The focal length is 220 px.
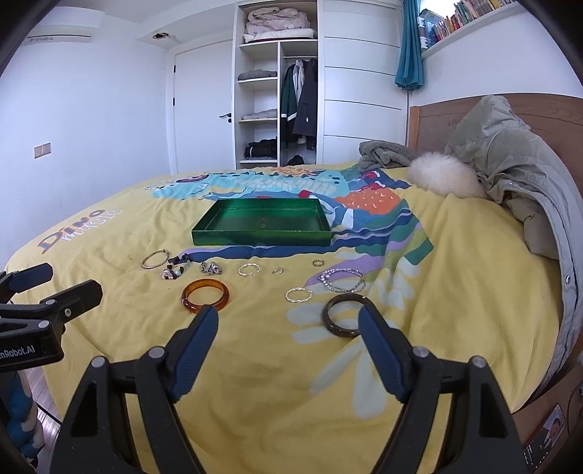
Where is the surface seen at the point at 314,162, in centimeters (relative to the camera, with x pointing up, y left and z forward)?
(78.1, -24.4, 200.6)

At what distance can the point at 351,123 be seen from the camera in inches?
60.17

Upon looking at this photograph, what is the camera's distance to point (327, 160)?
1.707 meters

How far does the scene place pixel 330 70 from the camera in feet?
4.392

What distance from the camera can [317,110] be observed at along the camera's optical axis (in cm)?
153.8

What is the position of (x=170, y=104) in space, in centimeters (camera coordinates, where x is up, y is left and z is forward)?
(175.0, 146.9, 209.0)

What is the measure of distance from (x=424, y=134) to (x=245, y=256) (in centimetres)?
136.3

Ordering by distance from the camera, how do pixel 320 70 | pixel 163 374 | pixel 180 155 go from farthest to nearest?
pixel 180 155 → pixel 320 70 → pixel 163 374

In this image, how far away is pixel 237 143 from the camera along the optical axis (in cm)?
177.1

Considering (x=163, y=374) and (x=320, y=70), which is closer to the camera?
(x=163, y=374)

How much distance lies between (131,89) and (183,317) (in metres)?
2.603

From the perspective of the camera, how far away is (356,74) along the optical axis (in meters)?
1.320

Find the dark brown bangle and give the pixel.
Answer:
(335, 327)

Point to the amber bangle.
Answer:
(206,294)

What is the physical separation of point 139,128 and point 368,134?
2.323 meters

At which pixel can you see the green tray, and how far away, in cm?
(262, 239), 46.2 cm

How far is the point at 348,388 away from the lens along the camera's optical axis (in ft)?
0.633

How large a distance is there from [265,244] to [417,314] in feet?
1.057

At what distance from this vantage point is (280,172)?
3.846ft

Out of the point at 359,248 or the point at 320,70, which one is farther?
the point at 320,70
